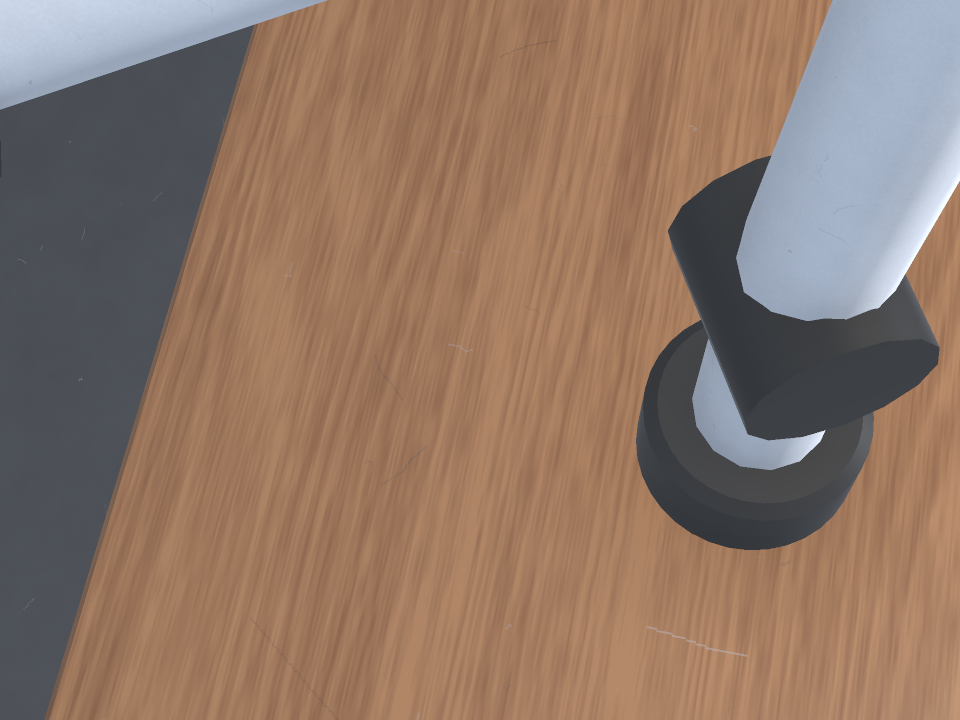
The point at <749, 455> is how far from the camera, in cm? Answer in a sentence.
The estimated depth of the point at <749, 455> from the camera is 50.9 centimeters.
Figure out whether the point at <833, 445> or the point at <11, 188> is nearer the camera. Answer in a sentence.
In the depth comparison of the point at <11, 188> and the point at <833, 445>, the closer one is the point at <833, 445>.
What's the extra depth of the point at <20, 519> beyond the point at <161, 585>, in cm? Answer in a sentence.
Taking the point at <161, 585> as the reference, the point at <20, 519> is farther away by 93.4 centimeters.
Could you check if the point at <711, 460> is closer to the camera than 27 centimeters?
no
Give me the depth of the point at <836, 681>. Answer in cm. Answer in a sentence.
The distance from the camera to the point at <836, 681> is 52.5 centimeters.
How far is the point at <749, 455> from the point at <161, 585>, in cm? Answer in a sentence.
A straight line from the point at <749, 455> to the point at <161, 585> would be 18.5 centimeters long.
